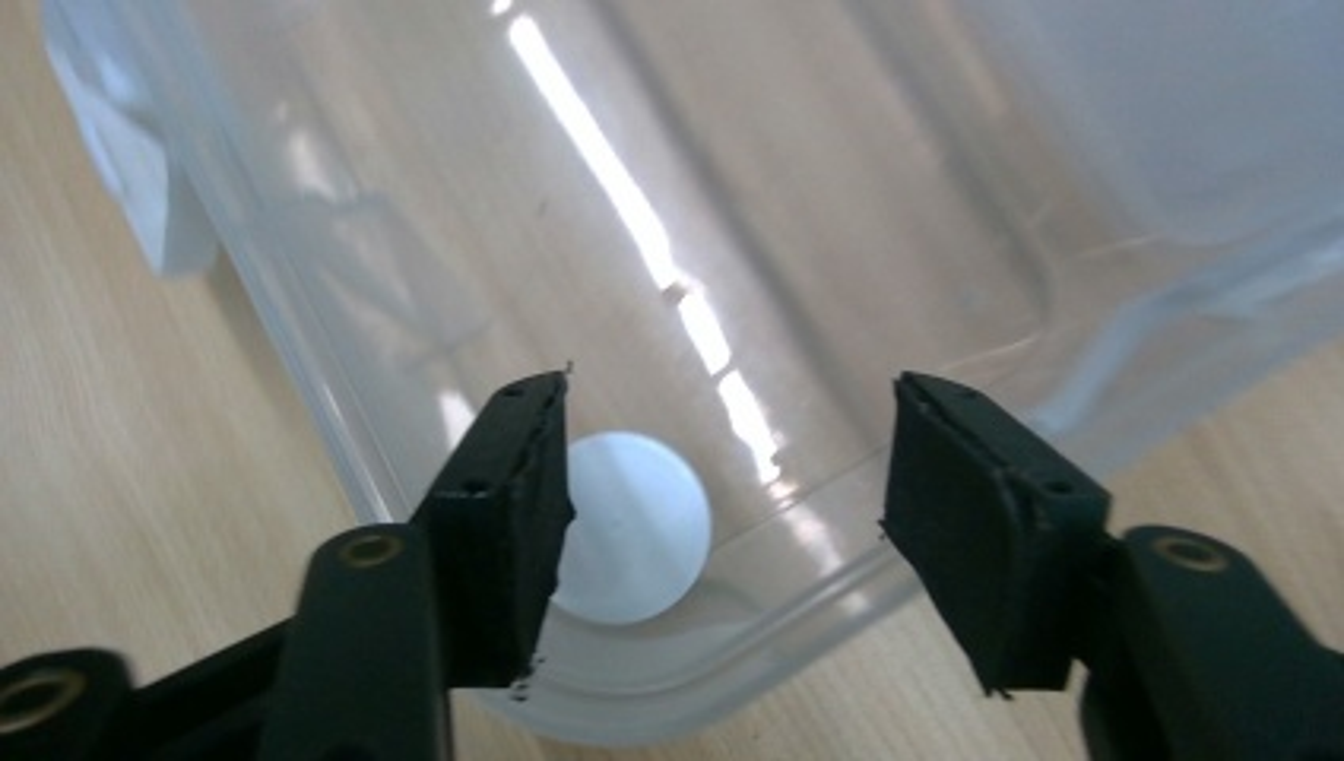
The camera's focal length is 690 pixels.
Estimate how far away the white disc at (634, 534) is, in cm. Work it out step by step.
Real size ≈ 5.2 cm
Edges: (625, 622), (645, 439)
Size in pixels = √((645 - 625)² + (622 - 439)²) = 184 px
Depth = focal length · real size / size in pixels = 690 · 5.2 / 184 = 19.5 cm
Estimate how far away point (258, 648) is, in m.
0.07
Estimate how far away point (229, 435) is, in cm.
20.2
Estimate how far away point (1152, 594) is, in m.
0.06
